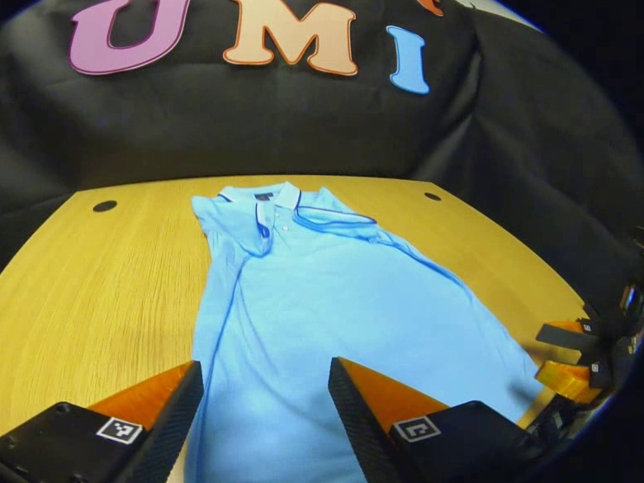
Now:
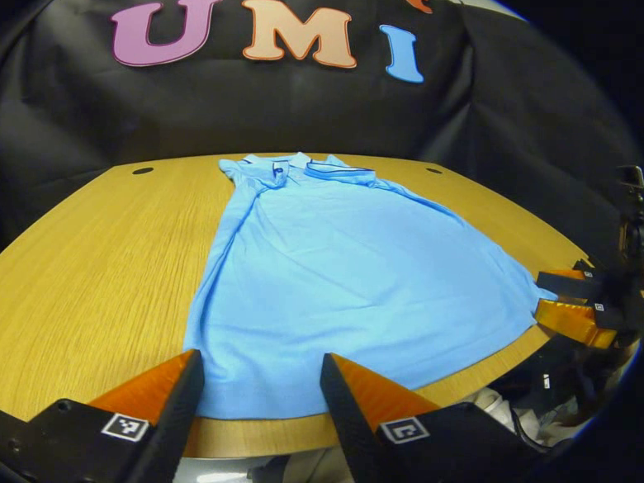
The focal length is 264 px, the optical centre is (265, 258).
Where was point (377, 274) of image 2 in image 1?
hidden
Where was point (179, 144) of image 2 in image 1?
[147, 166]
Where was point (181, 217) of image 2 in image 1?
[149, 310]
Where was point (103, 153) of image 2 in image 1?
[63, 177]
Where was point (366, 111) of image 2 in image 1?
[362, 126]
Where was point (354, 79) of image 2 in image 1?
[353, 89]
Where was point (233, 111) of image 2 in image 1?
[209, 128]
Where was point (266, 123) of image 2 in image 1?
[248, 141]
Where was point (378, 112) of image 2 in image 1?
[376, 128]
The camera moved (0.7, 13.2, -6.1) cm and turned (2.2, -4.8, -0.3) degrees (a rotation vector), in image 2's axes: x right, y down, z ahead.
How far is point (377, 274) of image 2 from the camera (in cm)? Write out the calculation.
Same point in image 1: hidden, so can't triangulate
Estimated depth ≈ 21.9 cm
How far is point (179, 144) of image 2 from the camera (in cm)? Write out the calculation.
Same point in image 1: (147, 166)
Lens distortion: too large to triangulate
Estimated depth ≈ 64.5 cm
